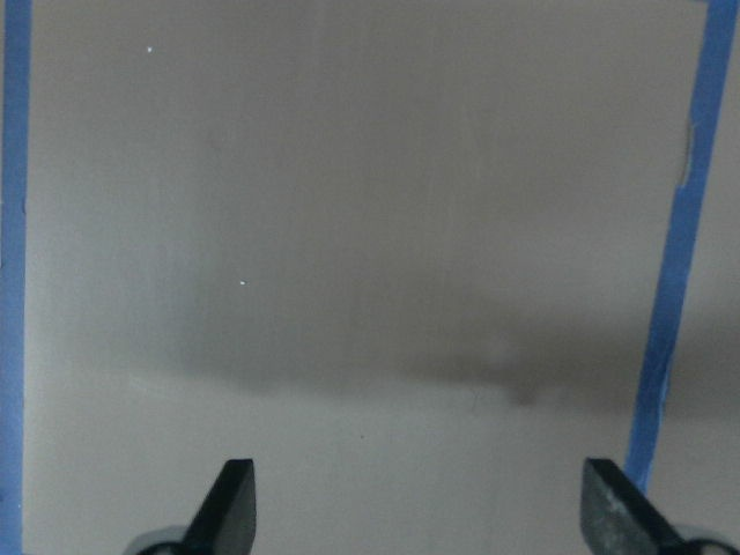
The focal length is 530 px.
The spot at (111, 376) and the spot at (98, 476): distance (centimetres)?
4.3 centimetres
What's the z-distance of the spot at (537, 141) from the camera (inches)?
The camera is 7.4 inches from the spot at (537, 141).
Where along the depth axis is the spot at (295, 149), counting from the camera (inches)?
Roughly 7.6 inches from the viewpoint.
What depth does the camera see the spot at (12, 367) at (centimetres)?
About 20.9 centimetres from the camera.
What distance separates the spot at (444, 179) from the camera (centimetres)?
That's 19.0 centimetres.
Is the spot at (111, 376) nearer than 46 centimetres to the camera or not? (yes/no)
yes
